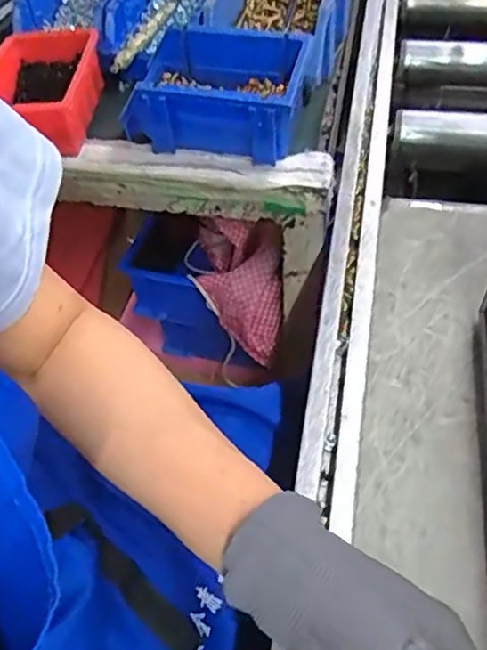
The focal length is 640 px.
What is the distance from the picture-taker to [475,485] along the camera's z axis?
1.344ft

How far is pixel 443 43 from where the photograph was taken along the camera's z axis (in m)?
0.78

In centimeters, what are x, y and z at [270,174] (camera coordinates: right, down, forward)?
(2.4, -13.4, 57.3)

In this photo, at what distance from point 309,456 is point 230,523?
128mm

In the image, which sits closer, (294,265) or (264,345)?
(294,265)

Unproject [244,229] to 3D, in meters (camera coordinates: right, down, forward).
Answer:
(0.001, -0.114, 0.767)

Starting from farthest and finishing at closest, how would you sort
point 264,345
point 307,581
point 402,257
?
point 264,345, point 402,257, point 307,581

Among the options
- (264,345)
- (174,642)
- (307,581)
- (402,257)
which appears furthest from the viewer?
(264,345)

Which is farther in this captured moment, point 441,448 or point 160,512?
point 441,448

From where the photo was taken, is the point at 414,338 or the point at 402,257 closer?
the point at 414,338

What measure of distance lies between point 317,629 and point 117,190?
17.28 inches

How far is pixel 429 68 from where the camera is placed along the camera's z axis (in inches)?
31.26

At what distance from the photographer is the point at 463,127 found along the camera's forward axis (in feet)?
2.26

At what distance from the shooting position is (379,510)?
405mm

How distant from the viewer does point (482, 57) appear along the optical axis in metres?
0.77

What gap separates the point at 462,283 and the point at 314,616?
0.32 meters

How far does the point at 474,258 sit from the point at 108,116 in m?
0.41

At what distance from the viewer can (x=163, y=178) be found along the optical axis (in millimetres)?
582

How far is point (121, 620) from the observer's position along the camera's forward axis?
0.48 meters

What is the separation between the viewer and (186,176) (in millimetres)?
579

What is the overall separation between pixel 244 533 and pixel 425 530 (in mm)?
148

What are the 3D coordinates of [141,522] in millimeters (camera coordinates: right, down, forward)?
(-80, 154, 494)

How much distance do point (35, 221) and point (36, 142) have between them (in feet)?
0.14
